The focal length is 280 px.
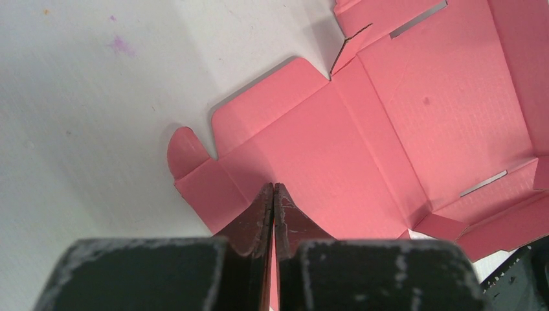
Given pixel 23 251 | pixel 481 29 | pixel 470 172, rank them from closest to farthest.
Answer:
pixel 23 251
pixel 481 29
pixel 470 172

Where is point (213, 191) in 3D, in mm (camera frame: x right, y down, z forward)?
(-32, 18, 142)

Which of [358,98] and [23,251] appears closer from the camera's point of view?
[23,251]

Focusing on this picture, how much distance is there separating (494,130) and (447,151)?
0.031 meters

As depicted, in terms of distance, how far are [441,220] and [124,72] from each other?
206mm

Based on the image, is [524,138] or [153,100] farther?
[524,138]

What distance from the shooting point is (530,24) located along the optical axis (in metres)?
0.150

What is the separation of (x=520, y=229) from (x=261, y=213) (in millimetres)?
171

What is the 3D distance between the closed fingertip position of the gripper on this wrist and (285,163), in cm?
1.6

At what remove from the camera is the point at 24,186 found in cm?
11.4

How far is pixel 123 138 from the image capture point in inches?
4.97

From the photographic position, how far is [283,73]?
151 millimetres

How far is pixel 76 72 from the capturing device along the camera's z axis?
118mm

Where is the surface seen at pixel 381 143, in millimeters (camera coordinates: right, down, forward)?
(66, -8, 174)

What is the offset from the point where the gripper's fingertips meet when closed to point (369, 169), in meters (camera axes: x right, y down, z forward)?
(0.060, -0.010, 0.024)

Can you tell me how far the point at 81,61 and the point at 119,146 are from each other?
39 millimetres

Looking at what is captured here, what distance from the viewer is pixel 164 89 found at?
131 millimetres

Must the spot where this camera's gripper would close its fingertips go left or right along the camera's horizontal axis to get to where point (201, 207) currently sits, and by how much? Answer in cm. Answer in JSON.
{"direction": "left", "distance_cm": 3.6}

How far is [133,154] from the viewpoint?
0.421ft

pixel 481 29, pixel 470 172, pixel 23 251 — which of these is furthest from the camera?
pixel 470 172

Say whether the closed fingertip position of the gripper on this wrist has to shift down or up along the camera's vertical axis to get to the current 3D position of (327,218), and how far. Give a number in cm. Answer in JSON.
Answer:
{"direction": "down", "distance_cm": 1.9}

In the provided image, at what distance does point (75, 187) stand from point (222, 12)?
0.349 ft

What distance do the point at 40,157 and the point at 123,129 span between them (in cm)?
3.4

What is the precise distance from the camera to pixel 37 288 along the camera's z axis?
0.389ft

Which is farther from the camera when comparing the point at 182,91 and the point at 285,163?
the point at 285,163

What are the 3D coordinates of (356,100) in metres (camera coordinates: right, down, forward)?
(0.048, -0.033, 0.166)

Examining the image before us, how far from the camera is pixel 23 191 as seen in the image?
114 mm
